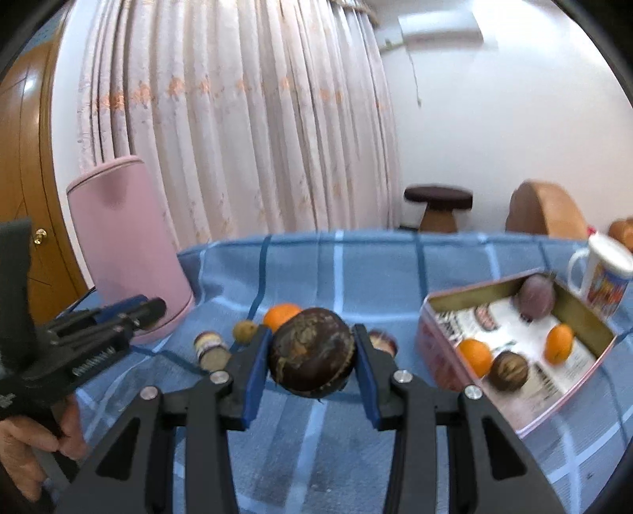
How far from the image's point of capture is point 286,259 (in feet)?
1.061

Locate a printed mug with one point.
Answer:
(601, 277)

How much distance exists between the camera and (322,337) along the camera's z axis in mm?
99

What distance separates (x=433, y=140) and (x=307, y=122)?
1.465 meters

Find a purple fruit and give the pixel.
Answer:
[536, 297]

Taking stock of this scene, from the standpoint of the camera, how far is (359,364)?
9.6 centimetres

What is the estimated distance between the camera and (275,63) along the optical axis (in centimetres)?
96.1

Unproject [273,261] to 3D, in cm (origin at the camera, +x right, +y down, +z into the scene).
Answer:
(-4.8, -1.3, 32.7)

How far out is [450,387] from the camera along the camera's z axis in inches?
5.67

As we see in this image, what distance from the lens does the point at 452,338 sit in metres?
0.202

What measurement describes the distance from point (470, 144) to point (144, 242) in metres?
2.527

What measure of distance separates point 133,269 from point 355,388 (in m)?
0.269

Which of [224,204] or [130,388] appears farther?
[224,204]

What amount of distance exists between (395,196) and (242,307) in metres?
2.374

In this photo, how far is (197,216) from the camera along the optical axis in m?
0.948

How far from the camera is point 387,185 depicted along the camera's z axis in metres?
2.136

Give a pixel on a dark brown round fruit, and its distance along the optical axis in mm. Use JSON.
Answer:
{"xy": [312, 355], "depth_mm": 95}

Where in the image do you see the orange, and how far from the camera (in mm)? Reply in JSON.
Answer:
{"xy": [278, 313], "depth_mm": 232}

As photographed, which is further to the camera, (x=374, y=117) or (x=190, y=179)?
(x=374, y=117)

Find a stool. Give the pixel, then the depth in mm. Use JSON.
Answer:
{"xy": [438, 201], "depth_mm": 1677}

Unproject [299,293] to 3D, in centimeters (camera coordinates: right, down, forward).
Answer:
(-1.2, 2.8, 30.6)

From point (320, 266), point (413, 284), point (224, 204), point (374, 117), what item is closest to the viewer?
point (413, 284)

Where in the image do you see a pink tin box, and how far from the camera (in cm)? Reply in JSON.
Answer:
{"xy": [432, 347], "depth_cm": 17.8}
